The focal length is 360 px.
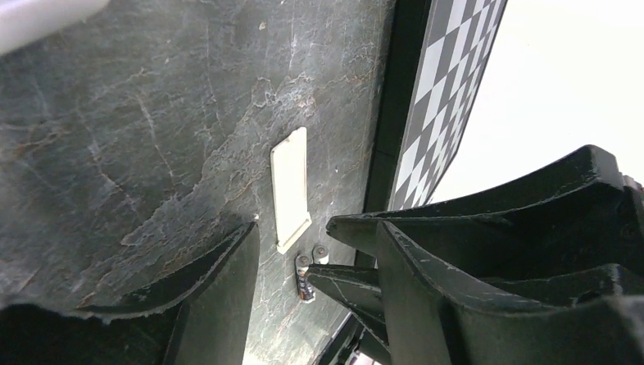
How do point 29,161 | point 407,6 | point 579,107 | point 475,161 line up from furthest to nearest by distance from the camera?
point 475,161 > point 579,107 > point 407,6 > point 29,161

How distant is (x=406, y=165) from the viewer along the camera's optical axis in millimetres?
269

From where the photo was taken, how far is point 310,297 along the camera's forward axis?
8.83 inches

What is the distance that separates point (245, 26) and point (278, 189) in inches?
2.84

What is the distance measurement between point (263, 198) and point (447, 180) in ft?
1.75

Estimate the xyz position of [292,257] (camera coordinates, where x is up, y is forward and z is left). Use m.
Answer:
(-0.042, 0.202, 0.017)

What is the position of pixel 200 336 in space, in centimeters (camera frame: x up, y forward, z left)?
(-3.4, 7.7, 2.7)

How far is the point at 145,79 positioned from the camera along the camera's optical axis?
0.09 metres

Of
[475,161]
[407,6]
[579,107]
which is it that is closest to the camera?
[407,6]

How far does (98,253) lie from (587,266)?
5.93 inches

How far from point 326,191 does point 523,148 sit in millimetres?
452

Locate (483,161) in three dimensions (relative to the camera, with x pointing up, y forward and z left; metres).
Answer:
(0.033, 0.577, -0.262)

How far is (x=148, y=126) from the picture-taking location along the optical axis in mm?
90

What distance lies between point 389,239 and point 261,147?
0.194 feet

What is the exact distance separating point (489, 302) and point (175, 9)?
0.313 feet

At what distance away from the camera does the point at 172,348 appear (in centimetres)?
6.2

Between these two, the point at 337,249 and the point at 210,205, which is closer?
the point at 210,205

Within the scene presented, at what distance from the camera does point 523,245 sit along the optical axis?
147mm

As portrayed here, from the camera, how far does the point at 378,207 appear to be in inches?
10.59

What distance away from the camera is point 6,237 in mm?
71

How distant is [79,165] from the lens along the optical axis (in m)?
0.08

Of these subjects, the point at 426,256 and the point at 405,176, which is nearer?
the point at 426,256
